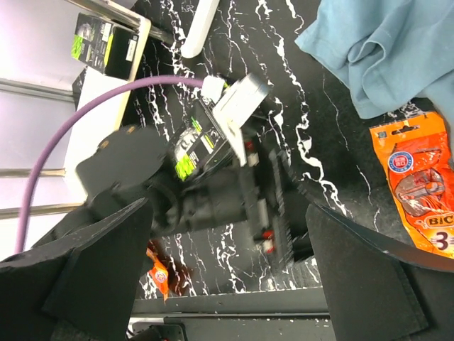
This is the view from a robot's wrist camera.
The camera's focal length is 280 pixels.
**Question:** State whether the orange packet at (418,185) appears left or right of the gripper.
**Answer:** right

